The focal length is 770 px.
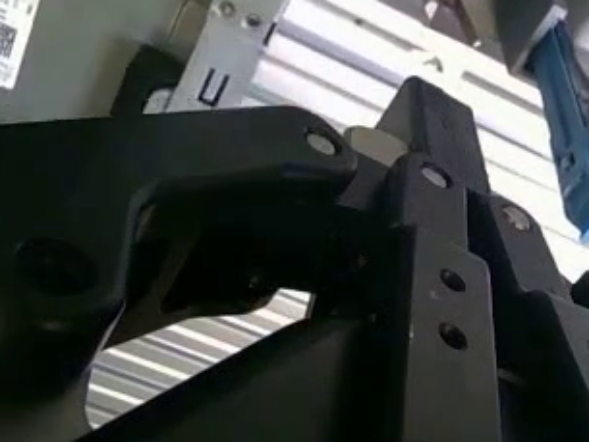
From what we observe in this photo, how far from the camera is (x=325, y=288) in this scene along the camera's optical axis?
11.1 centimetres

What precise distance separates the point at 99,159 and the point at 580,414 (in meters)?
0.059

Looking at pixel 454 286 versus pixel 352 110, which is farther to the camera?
pixel 352 110

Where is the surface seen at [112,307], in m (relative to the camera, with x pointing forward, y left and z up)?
(0.074, 0.016, -0.008)

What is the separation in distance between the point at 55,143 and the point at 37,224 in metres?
0.014

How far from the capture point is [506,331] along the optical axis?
0.102m

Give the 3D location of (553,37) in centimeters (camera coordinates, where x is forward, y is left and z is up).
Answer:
(30.9, -11.0, 7.8)

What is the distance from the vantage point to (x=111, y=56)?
0.725 ft

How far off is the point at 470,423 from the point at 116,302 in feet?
0.113

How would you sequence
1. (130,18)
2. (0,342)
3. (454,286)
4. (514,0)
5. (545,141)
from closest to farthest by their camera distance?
(0,342) < (454,286) < (130,18) < (514,0) < (545,141)

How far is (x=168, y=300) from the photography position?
4.05 inches

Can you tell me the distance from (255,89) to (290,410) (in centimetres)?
33.5

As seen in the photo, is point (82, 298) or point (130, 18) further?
point (130, 18)

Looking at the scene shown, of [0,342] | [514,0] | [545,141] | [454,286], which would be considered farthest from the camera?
[545,141]

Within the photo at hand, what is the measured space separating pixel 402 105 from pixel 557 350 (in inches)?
2.84

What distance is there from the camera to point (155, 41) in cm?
21.6

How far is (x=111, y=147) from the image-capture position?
9.2 cm

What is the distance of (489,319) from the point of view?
0.288 feet

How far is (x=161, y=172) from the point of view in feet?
0.298

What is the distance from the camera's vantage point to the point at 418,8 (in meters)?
0.356

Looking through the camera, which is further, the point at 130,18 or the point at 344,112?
the point at 344,112

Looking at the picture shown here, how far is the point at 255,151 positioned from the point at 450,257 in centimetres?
3.0

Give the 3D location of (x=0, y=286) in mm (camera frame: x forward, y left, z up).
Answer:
(70, 25, -5)
